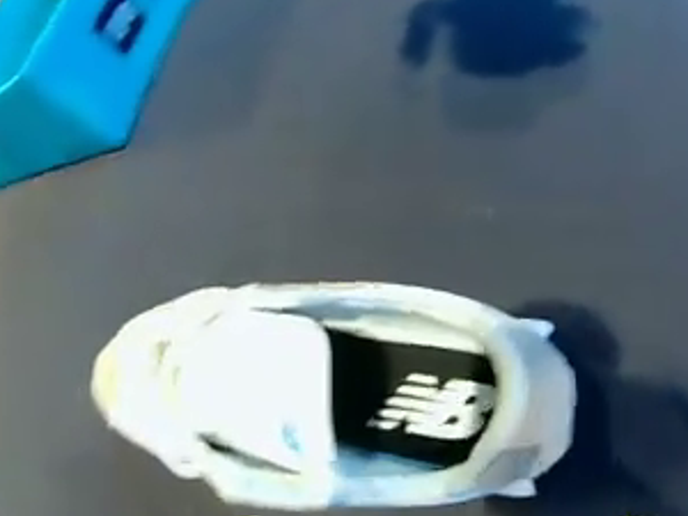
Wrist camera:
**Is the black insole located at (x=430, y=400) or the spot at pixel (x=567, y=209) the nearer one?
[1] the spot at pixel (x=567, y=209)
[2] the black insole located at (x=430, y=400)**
2

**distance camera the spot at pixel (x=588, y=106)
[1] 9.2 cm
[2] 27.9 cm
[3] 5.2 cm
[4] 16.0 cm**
2

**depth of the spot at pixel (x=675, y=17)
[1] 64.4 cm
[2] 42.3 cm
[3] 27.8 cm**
3

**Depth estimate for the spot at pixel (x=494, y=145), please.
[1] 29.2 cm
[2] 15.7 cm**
1

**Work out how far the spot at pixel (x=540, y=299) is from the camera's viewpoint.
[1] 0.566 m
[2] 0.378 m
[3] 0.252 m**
3

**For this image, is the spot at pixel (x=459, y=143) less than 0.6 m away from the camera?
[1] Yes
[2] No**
1

